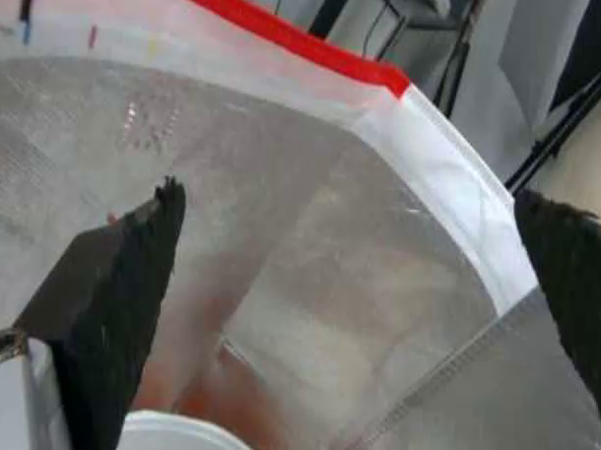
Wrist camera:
<question>Tell me the distance from the camera to the spot at <600, 137>. Reply in plain English.</question>
<answer>The z-distance from the camera to the spot at <600, 137> is 0.75 metres.</answer>
<question>Tell me the distance from the camera to the spot at <528, 22>. Reply in plain English.</question>
<answer>The z-distance from the camera to the spot at <528, 22> is 1.54 metres.</answer>
<question>Tell me the distance from the camera to the spot at <365, 29>. Reply in plain English.</question>
<answer>The z-distance from the camera to the spot at <365, 29> is 1.58 metres.</answer>
<question>Tell me the distance from the camera to the spot at <593, 138>. Reply in plain English.</question>
<answer>The z-distance from the camera to the spot at <593, 138> is 0.76 metres.</answer>
